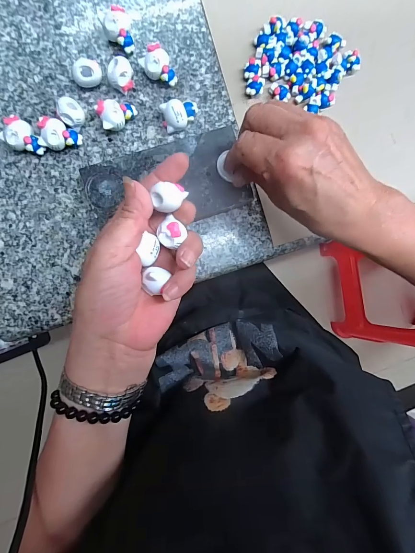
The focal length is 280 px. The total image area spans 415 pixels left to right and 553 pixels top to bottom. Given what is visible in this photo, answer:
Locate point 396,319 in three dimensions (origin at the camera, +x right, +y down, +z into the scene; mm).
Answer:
(525, 119, 772)

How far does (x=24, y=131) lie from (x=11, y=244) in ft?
0.332

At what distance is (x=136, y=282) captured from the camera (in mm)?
196

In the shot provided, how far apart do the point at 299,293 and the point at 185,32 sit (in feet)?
3.737

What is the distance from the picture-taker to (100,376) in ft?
0.650

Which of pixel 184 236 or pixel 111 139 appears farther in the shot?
pixel 111 139

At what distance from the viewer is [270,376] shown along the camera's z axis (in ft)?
0.846

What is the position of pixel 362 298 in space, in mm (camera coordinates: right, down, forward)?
(490, 69, 883)

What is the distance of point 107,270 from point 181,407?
14.9 centimetres

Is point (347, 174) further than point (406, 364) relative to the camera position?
No

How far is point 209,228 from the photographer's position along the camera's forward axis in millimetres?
284

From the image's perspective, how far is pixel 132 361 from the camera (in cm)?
20.1

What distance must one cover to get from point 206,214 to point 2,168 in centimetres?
19.4

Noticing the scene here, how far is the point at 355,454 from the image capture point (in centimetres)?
16.8

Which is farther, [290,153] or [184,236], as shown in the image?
[184,236]

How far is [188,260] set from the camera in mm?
203

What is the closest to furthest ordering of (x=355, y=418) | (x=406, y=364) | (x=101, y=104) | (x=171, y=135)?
(x=355, y=418) → (x=101, y=104) → (x=171, y=135) → (x=406, y=364)

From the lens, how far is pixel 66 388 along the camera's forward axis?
20.2 cm

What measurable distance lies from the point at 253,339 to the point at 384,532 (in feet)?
0.555

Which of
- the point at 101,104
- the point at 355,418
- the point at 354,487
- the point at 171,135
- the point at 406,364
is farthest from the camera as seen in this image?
the point at 406,364

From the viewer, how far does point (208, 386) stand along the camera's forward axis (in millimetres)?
264

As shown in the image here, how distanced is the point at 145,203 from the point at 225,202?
0.099 meters

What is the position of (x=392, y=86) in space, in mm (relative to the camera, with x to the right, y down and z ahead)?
(208, -214, 313)
